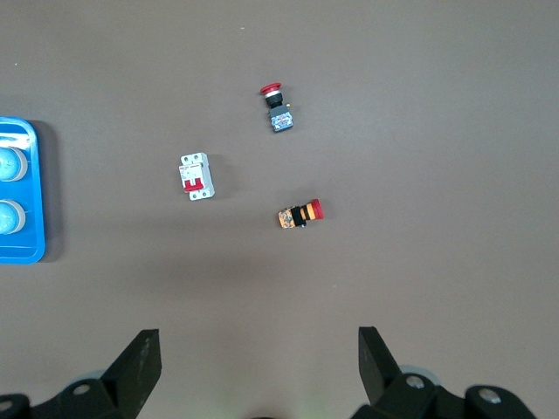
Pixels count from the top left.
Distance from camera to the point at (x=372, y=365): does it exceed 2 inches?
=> yes
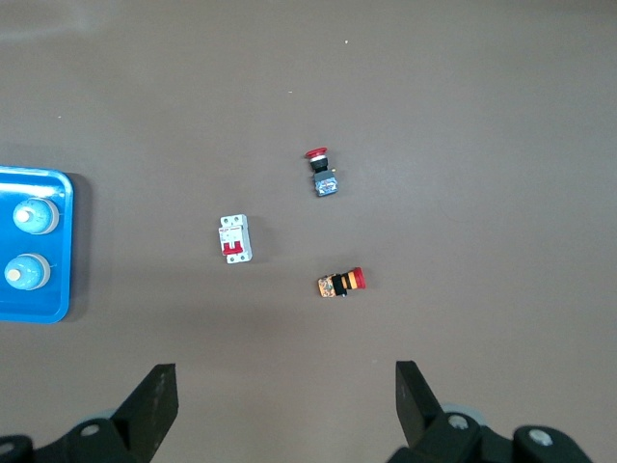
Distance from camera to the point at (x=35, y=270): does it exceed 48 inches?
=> no
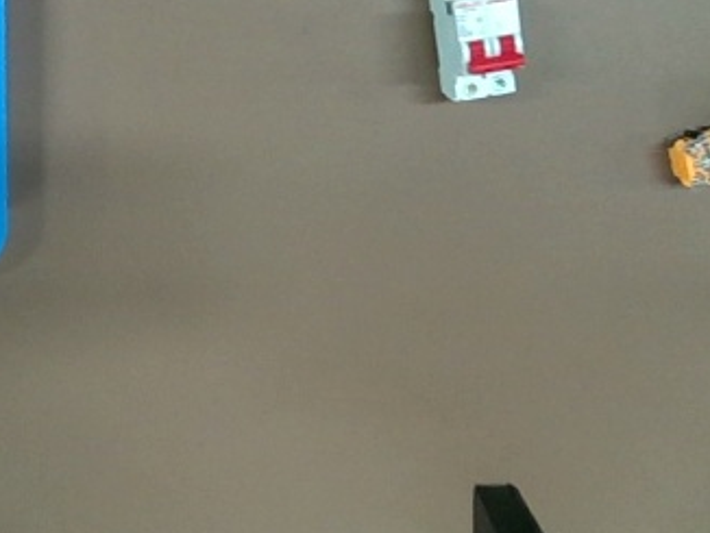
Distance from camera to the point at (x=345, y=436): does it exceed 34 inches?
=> no
